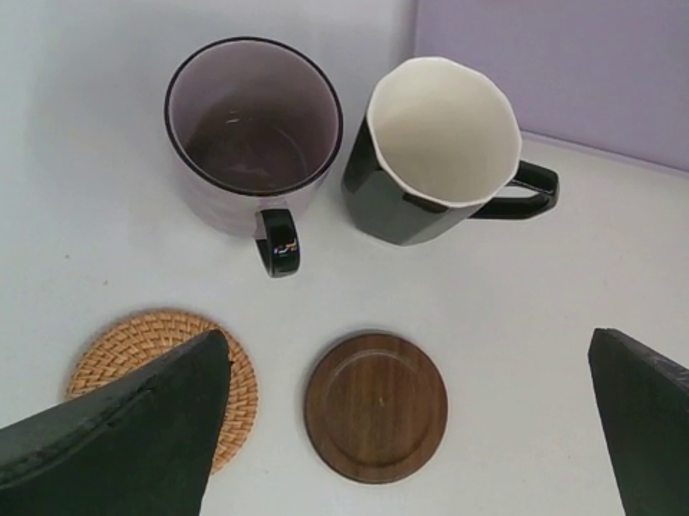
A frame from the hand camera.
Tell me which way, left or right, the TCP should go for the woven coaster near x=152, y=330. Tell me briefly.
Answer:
Left, judging by the image.
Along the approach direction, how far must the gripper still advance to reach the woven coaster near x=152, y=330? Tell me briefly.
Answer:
Still 0.115 m.
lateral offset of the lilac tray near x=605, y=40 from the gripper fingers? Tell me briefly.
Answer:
0.159 m right, more or less.
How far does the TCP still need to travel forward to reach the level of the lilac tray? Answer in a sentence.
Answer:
I'd say 0.388 m.
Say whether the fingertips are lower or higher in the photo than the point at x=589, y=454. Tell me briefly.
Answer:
In the photo, the fingertips appear higher than the point at x=589, y=454.
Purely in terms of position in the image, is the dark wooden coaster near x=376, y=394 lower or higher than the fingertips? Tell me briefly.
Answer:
In the image, the dark wooden coaster near x=376, y=394 appears lower than the fingertips.
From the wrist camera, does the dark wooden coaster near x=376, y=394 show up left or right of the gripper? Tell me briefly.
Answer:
Left, as far as I can tell.
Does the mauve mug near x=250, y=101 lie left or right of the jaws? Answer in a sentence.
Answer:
It's left for the mauve mug near x=250, y=101.
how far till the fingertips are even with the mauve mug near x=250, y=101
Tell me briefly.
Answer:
0.233 m in the pointing direction.
